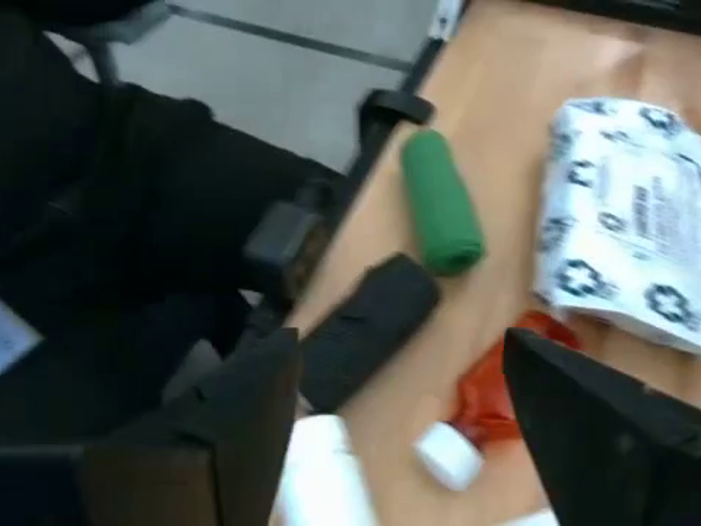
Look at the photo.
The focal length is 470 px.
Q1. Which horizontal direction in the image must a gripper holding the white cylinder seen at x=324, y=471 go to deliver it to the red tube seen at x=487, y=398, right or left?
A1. right

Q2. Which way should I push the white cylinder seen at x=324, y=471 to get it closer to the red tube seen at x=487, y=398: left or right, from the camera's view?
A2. right

